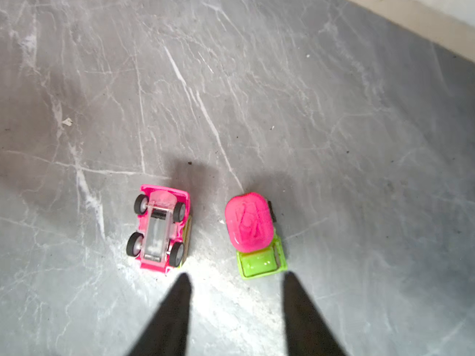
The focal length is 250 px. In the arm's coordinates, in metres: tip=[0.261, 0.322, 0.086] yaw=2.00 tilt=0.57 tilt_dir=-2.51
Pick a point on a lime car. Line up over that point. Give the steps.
Lime car: pixel (252, 235)
Spot straight below the gripper: (242, 249)
Error right in the picture ≈ 0.006 m
Error up in the picture ≈ 0.007 m
Picture right, in the arm's axes = (cos(yaw), sin(yaw)) = (cos(2.00), sin(2.00)) = (-0.416, 0.909)
Picture up, in the arm's axes = (-sin(yaw), cos(yaw)) = (-0.909, -0.416)
Move = error right * picture right + error up * picture up = 0.006 * (-0.416, 0.909) + 0.007 * (-0.909, -0.416) = (-0.009, 0.003) m
Target = tip + move = (0.261, 0.322) + (-0.009, 0.003) = (0.252, 0.325) m
Distance to move = sqrt((-0.009)^2 + 0.003^2) = 0.009 m
Lined up already (within 0.02 m)? 0.009 < 0.02, so yes
